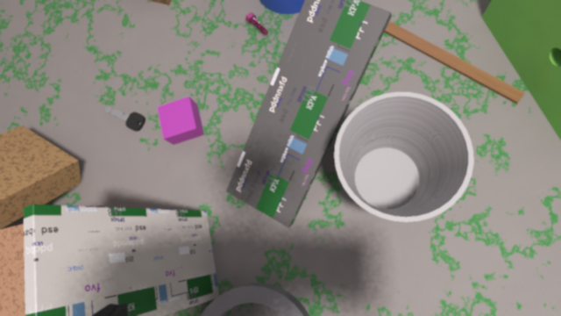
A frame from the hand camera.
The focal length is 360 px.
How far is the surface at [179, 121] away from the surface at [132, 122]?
6.2 centimeters

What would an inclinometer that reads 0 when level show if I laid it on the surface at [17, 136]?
45°

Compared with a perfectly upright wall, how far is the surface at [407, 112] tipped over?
8°

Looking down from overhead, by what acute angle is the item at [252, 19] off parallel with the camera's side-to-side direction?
49°

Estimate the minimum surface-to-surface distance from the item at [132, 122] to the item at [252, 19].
14.5 centimeters

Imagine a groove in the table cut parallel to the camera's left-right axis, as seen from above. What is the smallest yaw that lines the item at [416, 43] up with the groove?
37°

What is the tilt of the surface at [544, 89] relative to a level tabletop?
90°

